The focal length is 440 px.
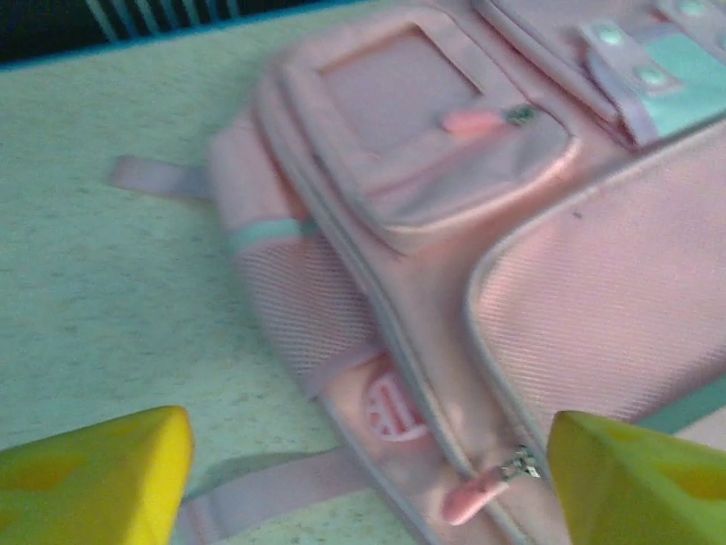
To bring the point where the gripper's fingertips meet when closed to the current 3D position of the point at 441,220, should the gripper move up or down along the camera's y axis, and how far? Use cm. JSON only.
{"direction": "up", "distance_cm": 5.7}

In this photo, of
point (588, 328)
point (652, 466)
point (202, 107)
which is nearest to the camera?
point (652, 466)

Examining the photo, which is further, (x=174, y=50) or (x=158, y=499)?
(x=174, y=50)

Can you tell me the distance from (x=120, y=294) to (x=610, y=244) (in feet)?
0.933

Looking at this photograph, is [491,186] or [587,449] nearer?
[587,449]

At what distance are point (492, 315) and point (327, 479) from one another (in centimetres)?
13.8

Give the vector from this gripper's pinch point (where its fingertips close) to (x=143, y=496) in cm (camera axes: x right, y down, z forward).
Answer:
(-4.0, 0.5, -1.6)

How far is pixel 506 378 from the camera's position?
0.556 ft

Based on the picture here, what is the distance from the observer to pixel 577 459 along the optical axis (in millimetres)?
82

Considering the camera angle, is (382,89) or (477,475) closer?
(477,475)

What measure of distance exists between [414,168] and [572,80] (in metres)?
0.094

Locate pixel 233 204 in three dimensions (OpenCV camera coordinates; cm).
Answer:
(-7.2, -3.7, 24.5)

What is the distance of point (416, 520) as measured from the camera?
7.59 inches

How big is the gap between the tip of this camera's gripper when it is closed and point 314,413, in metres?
0.176

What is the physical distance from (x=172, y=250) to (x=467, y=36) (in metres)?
0.232

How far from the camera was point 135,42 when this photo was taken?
1.263ft

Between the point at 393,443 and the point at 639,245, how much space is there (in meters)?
0.139

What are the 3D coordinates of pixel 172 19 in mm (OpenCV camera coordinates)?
(-169, -225, 390)

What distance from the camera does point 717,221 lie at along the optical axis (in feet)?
0.618

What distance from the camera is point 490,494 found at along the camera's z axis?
6.66 inches

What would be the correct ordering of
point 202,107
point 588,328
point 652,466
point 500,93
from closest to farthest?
point 652,466 → point 588,328 → point 500,93 → point 202,107

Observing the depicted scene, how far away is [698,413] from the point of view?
0.157 m

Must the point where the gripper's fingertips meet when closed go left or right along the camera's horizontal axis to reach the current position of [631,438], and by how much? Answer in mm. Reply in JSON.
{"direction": "right", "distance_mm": 46}

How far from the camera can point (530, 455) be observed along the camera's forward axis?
166mm

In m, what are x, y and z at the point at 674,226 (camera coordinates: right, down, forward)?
(0.134, -0.019, 0.188)

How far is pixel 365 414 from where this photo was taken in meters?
0.214

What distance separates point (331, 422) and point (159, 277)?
0.158 m
